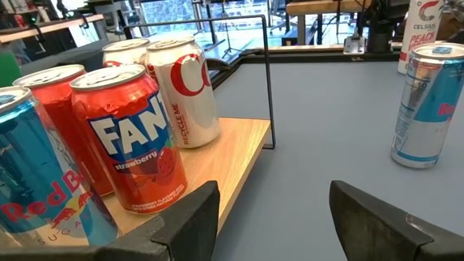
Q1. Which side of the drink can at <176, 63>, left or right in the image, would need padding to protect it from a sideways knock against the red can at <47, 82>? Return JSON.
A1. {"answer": "left"}

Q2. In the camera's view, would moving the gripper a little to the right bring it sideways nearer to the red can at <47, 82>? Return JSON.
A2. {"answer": "no"}

